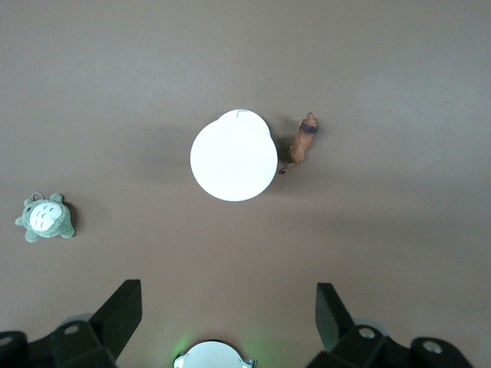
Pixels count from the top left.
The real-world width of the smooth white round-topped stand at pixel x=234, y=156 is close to 11.3 centimeters.
